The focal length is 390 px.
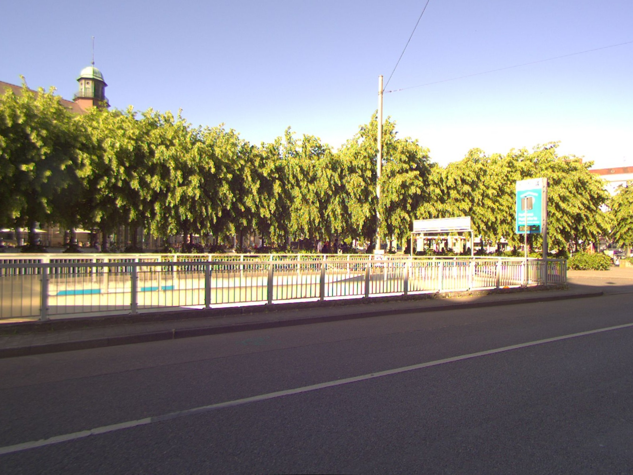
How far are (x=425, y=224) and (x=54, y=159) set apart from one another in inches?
680

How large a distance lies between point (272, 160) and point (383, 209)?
6.64 m

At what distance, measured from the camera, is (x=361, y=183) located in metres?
21.2

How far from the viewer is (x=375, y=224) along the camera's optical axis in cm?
2218

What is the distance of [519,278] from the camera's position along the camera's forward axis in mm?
13462

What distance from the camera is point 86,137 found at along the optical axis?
651 inches

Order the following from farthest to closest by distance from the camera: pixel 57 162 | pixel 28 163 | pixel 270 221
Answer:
pixel 270 221, pixel 57 162, pixel 28 163

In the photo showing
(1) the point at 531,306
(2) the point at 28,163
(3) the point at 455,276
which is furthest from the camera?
(2) the point at 28,163

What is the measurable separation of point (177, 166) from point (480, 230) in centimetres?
1790

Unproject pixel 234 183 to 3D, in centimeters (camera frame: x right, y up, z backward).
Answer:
(-422, 266, -2008)

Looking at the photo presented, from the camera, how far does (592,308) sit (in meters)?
9.79

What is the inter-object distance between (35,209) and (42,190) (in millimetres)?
806

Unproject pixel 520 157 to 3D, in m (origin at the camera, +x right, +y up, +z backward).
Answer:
(13.69, 5.13, -26.24)

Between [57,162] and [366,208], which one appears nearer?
[57,162]

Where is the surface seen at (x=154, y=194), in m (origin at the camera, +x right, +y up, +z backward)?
(-8.04, 2.07, -19.27)

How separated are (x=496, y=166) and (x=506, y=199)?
2.07 metres

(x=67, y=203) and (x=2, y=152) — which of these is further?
(x=67, y=203)

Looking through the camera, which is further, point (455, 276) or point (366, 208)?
point (366, 208)

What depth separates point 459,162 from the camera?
2421cm

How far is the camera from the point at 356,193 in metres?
21.4

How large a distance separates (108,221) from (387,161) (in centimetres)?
1450

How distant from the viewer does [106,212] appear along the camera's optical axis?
1754 centimetres

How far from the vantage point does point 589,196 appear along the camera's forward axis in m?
26.0
